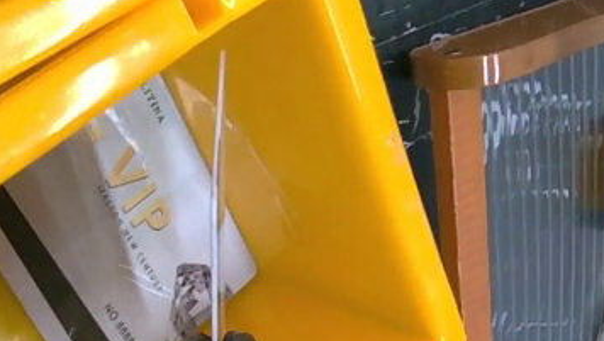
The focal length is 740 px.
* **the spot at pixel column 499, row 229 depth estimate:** 322 millimetres
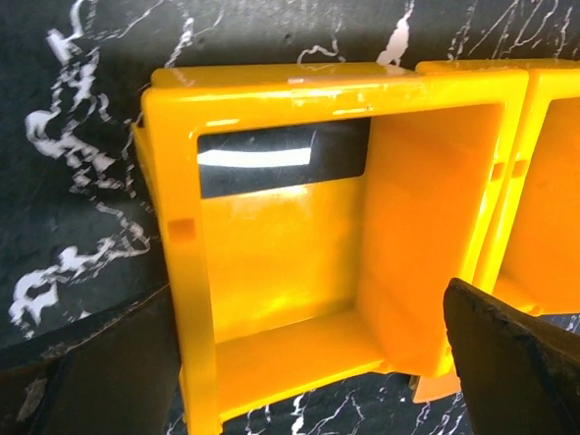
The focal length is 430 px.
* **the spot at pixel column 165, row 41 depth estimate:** 163 millimetres
